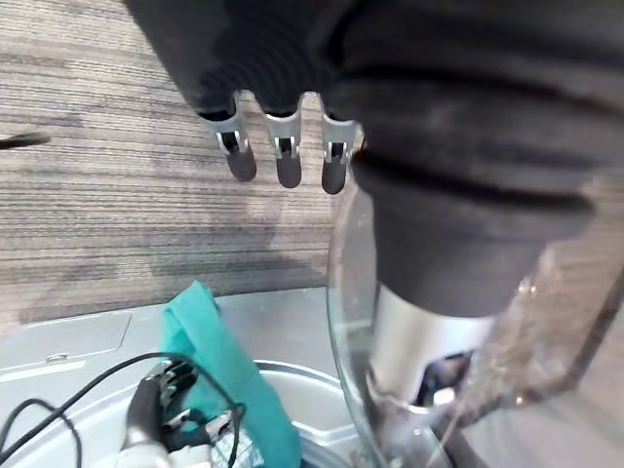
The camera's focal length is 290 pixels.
Need depth of the surface at column 36, row 232 from the camera. -> ~40.9 centimeters.
Find the real distance, not the image one, between the surface at column 36, row 232 and the surface at column 297, row 429. -> ~44.0 centimeters.
Find the depth of the surface at column 151, row 301. -> ~49.8 centimeters.
What's the range from the camera to the surface at column 181, row 86? -> ~8.1 centimeters.
Estimate depth: the surface at column 396, row 242. -> ~6.4 centimeters.
From where this photo was taken, how far away is the surface at column 13, row 298? -> ~42.5 centimeters.
